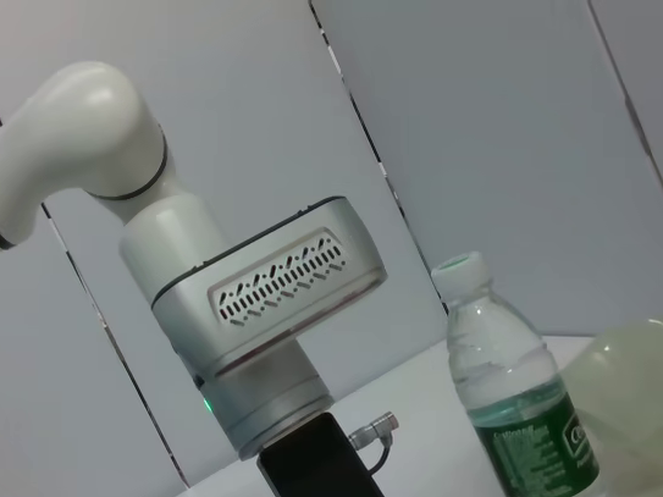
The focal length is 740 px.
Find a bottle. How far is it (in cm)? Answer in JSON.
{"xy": [512, 393], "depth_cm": 42.8}
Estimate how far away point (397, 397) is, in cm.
84.0
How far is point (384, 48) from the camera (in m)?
0.847
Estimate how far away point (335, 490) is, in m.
0.350
